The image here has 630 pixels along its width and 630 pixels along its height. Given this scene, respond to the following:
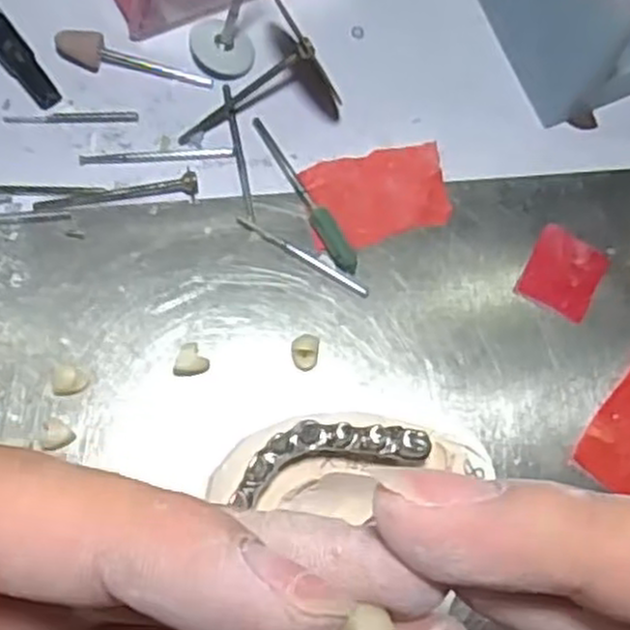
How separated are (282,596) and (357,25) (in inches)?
8.31

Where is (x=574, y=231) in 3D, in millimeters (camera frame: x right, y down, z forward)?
(80, -25, 241)

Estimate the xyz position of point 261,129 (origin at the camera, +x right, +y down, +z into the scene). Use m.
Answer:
(-0.016, -0.054, 0.241)

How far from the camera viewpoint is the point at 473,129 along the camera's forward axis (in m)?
0.249

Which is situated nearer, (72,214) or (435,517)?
(435,517)

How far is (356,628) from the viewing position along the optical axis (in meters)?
0.096

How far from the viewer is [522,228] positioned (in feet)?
0.788

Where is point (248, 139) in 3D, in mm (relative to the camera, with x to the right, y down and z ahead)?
(-20, -51, 240)

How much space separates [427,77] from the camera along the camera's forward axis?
0.829 feet

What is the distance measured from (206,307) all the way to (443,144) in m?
0.089

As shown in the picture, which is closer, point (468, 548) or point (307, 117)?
point (468, 548)

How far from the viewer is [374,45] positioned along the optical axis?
254mm

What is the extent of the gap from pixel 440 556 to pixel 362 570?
11mm

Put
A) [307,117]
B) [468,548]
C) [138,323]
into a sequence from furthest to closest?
[307,117], [138,323], [468,548]

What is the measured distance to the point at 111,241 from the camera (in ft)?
0.742

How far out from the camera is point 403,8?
10.19 inches

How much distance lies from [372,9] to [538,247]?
0.302 ft

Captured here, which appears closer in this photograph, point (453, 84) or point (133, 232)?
point (133, 232)

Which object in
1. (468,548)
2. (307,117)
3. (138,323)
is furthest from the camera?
(307,117)

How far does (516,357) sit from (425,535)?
0.145 metres

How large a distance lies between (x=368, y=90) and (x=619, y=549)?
0.185m

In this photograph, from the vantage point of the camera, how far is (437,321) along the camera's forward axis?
230mm

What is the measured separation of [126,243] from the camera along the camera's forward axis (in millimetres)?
227
